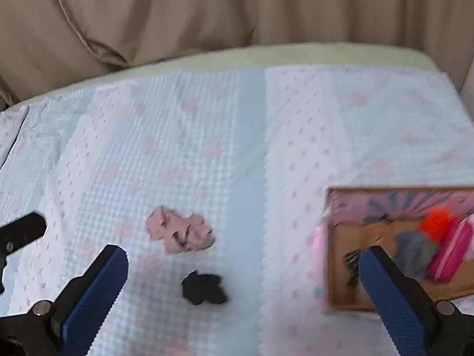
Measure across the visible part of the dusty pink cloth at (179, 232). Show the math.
True span ≈ 6.4 cm
Endpoints: (175, 253), (183, 216)
Apparent span = √((183 - 175)² + (253 - 216)²) = 38 px
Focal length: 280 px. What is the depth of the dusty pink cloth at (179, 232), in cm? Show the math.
Distance = focal length × true span / apparent span = 280 × 6.4 / 38 = 47.2 cm
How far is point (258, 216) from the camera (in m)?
0.46
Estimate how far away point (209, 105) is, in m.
0.65
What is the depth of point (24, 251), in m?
0.46
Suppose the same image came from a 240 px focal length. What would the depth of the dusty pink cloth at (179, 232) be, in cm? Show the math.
Distance = focal length × true span / apparent span = 240 × 6.4 / 38 = 40.4 cm
